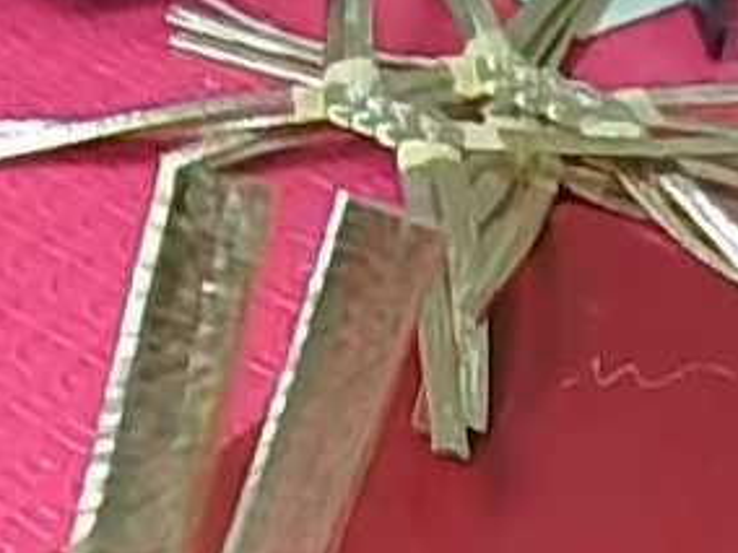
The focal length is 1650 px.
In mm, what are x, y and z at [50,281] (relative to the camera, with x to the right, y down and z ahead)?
(-93, 2, 501)

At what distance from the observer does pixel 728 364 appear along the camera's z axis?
1.451ft

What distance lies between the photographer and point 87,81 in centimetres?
58.9

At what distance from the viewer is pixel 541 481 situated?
412 millimetres

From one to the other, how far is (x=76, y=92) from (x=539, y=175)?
0.170 m

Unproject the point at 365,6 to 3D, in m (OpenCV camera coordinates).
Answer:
(-0.001, -0.091, 0.568)

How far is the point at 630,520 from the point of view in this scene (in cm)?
39.8

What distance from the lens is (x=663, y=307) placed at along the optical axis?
0.464m

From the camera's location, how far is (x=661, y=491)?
40.6 cm

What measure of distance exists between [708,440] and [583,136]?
0.140 metres

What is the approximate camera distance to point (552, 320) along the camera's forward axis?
44.7 cm

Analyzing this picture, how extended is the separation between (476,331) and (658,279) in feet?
0.263

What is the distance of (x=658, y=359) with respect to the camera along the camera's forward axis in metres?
0.442

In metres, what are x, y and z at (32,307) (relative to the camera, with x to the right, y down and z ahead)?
(-0.097, 0.009, 0.491)

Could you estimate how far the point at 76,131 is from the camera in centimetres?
54.0
